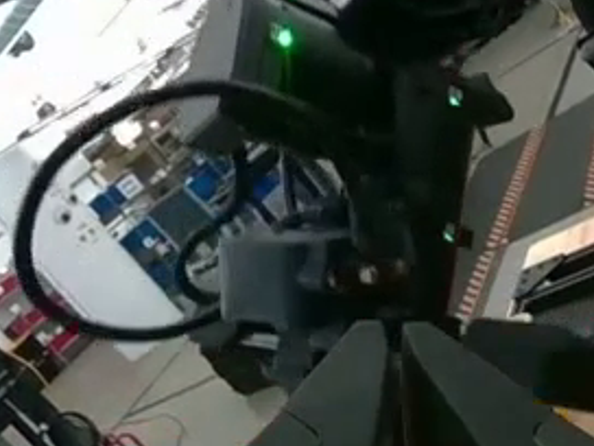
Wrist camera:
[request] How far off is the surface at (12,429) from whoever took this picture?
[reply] That's 326.6 centimetres.
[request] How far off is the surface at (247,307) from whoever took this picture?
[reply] That's 26.0 centimetres.
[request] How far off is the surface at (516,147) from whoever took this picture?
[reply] That's 400.0 centimetres.
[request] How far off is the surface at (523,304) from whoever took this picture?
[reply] That's 82.5 centimetres.
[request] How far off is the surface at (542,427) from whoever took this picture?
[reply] That's 6.9 centimetres.
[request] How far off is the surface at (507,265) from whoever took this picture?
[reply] That's 290.8 centimetres.
